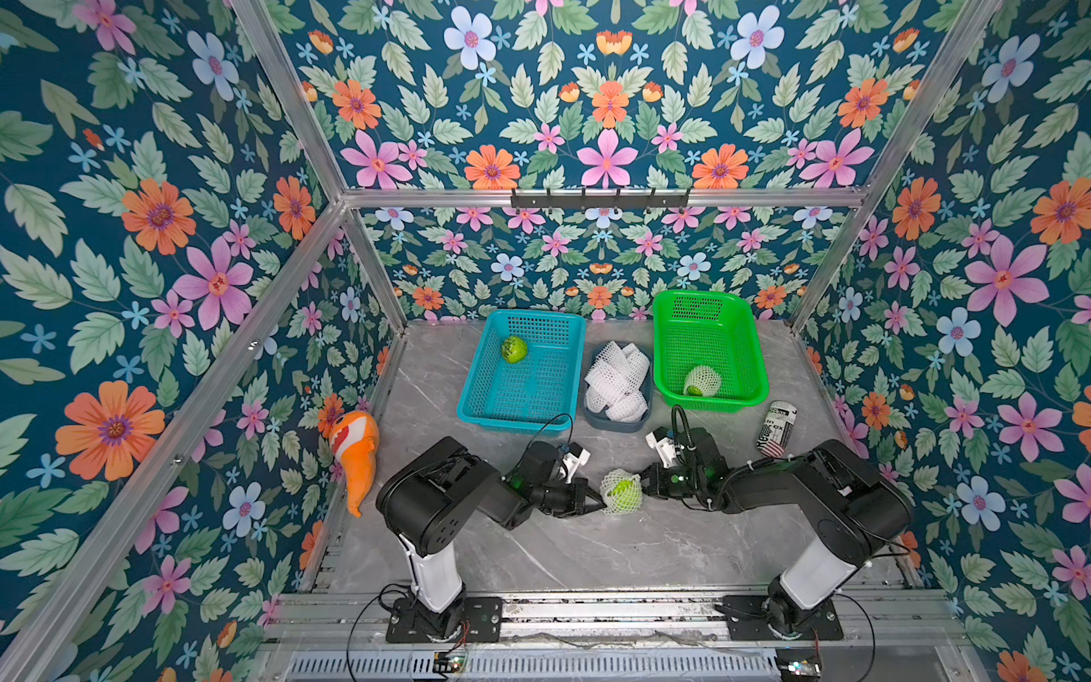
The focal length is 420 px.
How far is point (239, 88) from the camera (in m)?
0.689
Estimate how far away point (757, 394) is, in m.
0.974
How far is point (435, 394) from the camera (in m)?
1.071
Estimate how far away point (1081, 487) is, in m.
0.570
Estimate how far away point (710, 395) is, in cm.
99.6
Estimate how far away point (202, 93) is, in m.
0.625
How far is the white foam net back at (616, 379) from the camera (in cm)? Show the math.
Physical span ≈ 19.7 cm
Edges: (615, 417), (617, 341)
Apparent span = √((617 − 615)² + (417 − 341)²) = 76 px
Depth = focal length × physical span / apparent span = 420 × 19.7 / 76 = 108.9 cm
